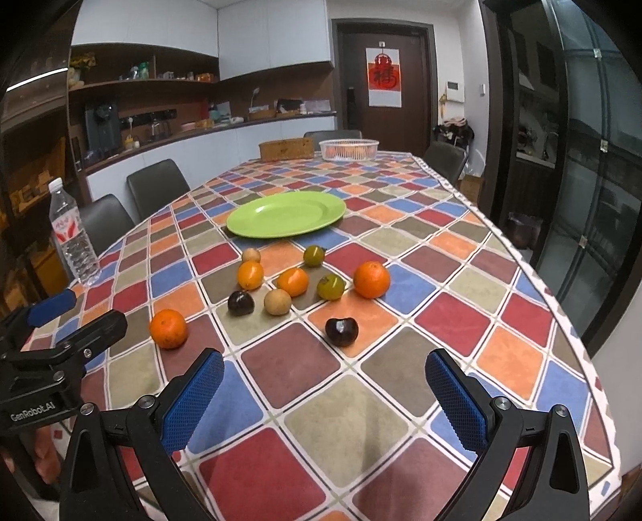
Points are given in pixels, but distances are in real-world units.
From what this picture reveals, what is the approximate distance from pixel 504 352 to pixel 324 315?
7.37 inches

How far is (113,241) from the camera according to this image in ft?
2.295

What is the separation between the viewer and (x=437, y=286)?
27.1 centimetres

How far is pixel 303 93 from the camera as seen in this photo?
186.5 centimetres

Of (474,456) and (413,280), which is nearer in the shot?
(474,456)

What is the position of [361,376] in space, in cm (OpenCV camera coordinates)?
(2.9, 8.1, 18.6)

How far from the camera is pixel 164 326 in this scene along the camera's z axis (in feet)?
0.649

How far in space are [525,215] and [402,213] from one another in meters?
2.113

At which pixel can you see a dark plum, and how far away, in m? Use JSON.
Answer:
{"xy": [340, 330], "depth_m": 0.203}

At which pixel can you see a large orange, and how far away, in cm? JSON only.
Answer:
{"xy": [169, 328], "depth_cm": 19.9}

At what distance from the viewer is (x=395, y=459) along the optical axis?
12.7 cm

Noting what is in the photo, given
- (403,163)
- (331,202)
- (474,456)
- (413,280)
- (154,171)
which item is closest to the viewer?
(474,456)

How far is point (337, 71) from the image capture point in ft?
5.607

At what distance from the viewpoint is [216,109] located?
196.3 centimetres

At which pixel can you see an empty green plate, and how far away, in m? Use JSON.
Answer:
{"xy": [285, 214], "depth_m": 0.461}

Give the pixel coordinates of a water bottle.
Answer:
(74, 236)

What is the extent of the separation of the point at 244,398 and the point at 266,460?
5.5 centimetres

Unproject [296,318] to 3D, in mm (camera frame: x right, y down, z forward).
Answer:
(-29, 42, 245)

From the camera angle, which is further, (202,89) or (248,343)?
(202,89)

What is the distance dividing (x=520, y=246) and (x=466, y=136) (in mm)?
1077

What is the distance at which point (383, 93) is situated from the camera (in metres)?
1.928
